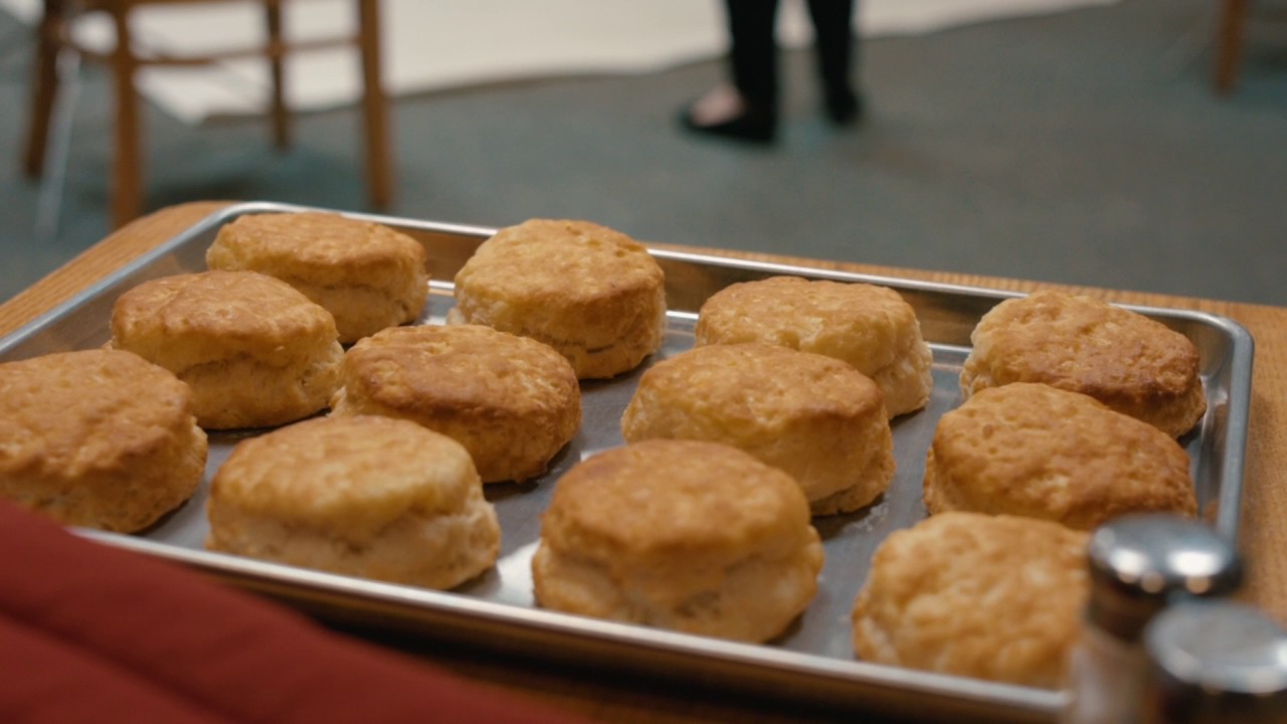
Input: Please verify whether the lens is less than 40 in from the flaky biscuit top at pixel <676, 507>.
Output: yep
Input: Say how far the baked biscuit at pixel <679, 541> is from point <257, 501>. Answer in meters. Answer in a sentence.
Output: The distance separating the baked biscuit at pixel <679, 541> and point <257, 501> is roughly 0.120 m.
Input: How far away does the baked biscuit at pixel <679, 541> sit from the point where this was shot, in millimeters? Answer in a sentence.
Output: The camera is separated from the baked biscuit at pixel <679, 541> by 547 mm.
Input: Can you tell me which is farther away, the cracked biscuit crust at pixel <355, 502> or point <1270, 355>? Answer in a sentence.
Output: In this photo, of the cracked biscuit crust at pixel <355, 502> and point <1270, 355>, the more distant one is point <1270, 355>.
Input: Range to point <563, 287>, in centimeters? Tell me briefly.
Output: Point <563, 287> lies at roughly 73.4 cm from the camera.
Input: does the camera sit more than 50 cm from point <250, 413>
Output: yep
